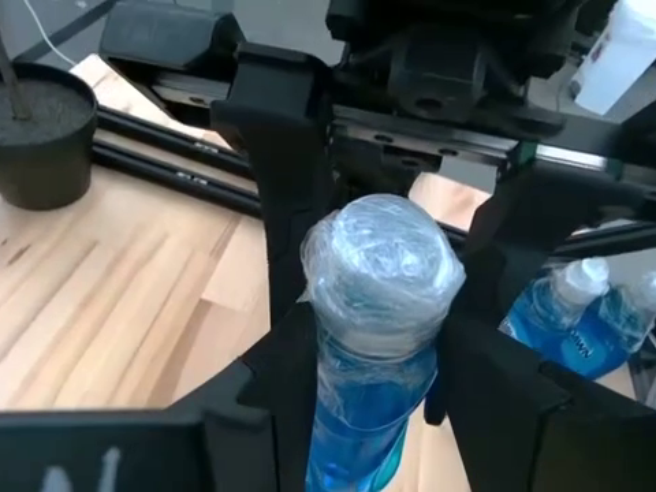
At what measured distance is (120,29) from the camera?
0.390 feet

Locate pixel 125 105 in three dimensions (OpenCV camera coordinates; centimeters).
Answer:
(-25.4, -17.5, 55.9)

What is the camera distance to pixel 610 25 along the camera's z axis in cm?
264.6

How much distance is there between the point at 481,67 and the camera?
0.105 m

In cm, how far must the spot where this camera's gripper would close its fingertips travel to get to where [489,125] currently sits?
6.4

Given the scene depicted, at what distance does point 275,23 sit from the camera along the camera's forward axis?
2.529m

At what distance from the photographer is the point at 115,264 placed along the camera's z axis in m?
0.423

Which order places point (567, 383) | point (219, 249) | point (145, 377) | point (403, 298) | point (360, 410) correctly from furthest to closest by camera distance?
point (219, 249), point (145, 377), point (360, 410), point (403, 298), point (567, 383)

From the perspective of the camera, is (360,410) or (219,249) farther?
(219,249)

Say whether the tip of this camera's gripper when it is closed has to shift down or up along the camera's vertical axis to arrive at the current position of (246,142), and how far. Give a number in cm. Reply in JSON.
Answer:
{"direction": "up", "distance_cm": 4.7}

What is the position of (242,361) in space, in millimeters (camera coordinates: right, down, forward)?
(-14, 19, 75)

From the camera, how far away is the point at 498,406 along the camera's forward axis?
0.070 meters

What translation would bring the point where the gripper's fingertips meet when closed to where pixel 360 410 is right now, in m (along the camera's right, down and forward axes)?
(-0.005, 0.022, 0.003)

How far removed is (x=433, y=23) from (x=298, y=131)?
0.138 ft

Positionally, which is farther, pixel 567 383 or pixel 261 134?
pixel 261 134

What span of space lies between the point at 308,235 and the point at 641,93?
3.983 m

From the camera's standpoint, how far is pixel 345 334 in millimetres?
94

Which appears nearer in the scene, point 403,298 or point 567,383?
point 567,383

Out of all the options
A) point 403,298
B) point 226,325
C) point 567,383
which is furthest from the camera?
point 226,325

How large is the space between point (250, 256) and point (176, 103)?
0.318 m

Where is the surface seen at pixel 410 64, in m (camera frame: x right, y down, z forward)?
(0.020, -0.043, 0.105)

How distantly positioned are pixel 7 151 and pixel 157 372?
21.6 centimetres

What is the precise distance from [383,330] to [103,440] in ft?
0.211

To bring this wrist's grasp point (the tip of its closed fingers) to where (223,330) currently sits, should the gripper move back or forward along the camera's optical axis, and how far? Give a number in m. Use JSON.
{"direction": "forward", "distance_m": 0.298}

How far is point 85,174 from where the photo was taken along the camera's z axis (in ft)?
1.450

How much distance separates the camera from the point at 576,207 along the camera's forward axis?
106 mm

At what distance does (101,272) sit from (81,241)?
0.142 feet
